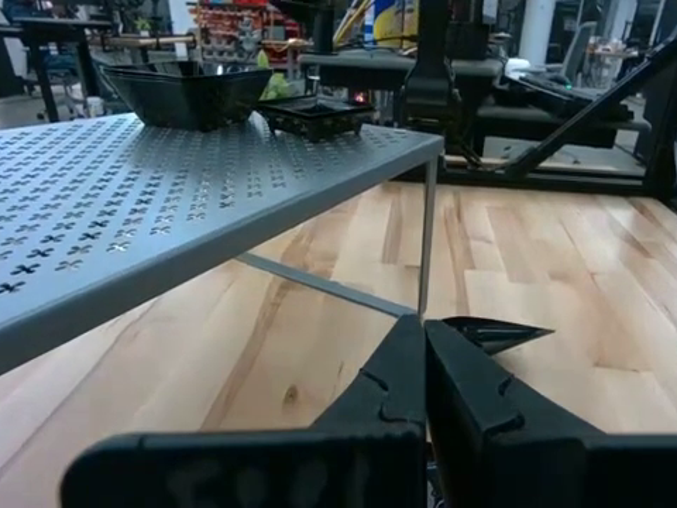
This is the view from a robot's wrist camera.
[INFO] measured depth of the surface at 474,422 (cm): 6.4
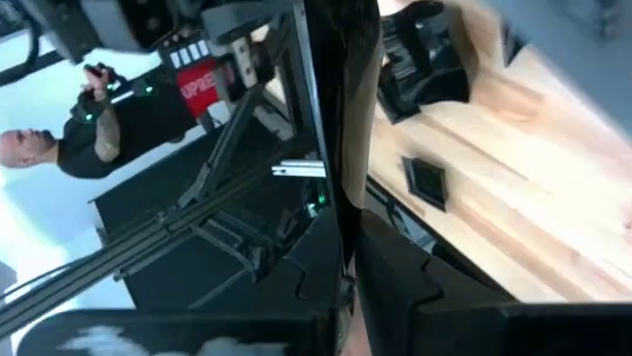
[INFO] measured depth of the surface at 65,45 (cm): 28.6
